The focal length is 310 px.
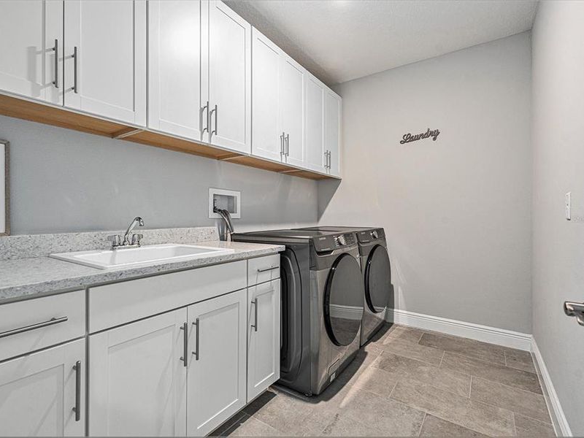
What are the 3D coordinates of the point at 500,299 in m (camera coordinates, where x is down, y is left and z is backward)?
(0.68, -1.75, -2.70)

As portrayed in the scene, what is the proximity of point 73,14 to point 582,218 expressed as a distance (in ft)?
7.13

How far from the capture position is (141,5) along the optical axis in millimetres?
1470

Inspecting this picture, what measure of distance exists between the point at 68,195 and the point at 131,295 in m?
0.77

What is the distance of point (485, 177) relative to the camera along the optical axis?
275cm

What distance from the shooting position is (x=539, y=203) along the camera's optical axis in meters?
2.19

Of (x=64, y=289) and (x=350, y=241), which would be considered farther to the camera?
(x=350, y=241)

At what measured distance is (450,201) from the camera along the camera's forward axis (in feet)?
9.51

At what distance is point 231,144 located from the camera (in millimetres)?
1978

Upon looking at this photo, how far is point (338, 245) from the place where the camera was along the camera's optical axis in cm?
209

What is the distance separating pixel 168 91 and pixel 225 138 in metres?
0.43

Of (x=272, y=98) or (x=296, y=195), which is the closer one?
(x=272, y=98)

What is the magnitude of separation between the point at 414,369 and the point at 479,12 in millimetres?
2606

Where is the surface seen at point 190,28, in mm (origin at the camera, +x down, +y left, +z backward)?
(-1046, 556, -1696)

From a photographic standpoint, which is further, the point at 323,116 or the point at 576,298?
the point at 323,116

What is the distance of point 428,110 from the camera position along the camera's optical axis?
2.99m

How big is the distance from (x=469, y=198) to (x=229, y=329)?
93.6 inches

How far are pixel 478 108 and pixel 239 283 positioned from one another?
256 cm

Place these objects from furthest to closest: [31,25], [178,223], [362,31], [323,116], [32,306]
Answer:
[323,116] → [362,31] → [178,223] → [31,25] → [32,306]

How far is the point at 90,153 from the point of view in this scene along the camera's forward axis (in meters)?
1.61

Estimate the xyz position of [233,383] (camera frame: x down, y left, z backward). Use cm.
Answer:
(82, 29, -154)

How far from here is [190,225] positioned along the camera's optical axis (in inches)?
84.4

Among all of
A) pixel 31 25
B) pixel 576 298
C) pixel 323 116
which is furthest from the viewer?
pixel 323 116
